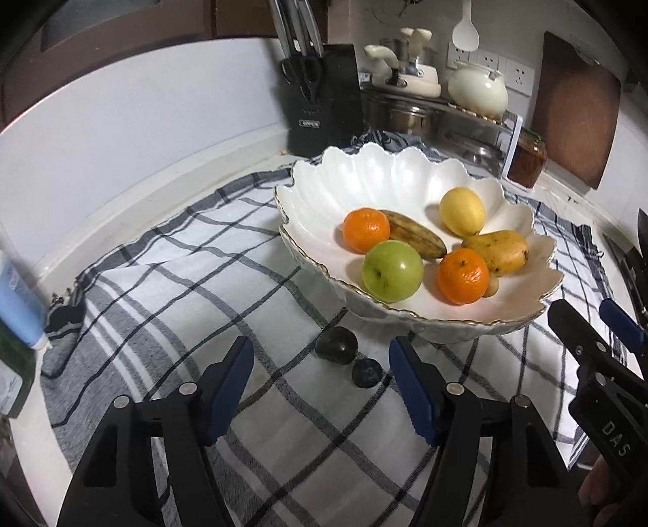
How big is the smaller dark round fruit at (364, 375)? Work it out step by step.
True span ≈ 2.2 cm
Edges: (357, 387), (375, 359)
Span in pixels = √((375 − 357)² + (387 − 359)²) = 33 px
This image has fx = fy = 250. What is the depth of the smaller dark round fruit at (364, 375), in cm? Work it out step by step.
Distance = focal length × true span / span in pixels = 250 × 2.2 / 33 = 16.7 cm
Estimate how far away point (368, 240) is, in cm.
22.0
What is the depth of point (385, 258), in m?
0.175
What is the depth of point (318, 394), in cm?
15.6
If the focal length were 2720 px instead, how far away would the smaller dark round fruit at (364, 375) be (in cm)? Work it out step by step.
Distance = focal length × true span / span in pixels = 2720 × 2.2 / 33 = 181.3 cm
